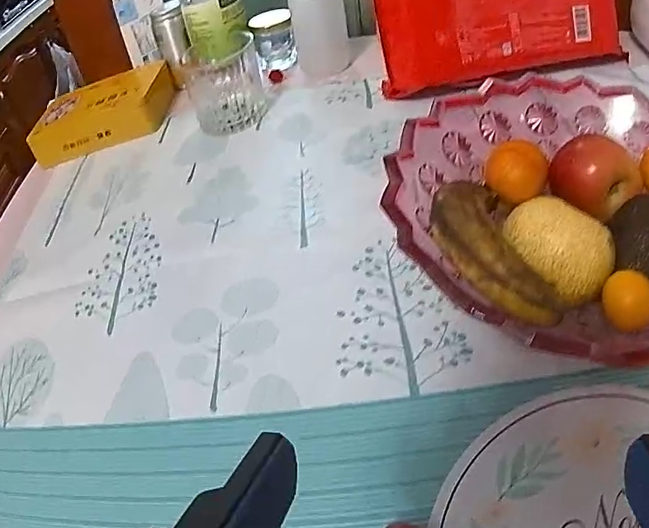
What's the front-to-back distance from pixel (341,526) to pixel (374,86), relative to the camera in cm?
28.4 cm farther.
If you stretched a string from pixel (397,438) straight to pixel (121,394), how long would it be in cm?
Best guess: 19.5 cm.
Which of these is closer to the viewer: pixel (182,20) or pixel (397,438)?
It's pixel (397,438).
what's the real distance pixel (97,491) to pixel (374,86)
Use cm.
45.9 cm or so.
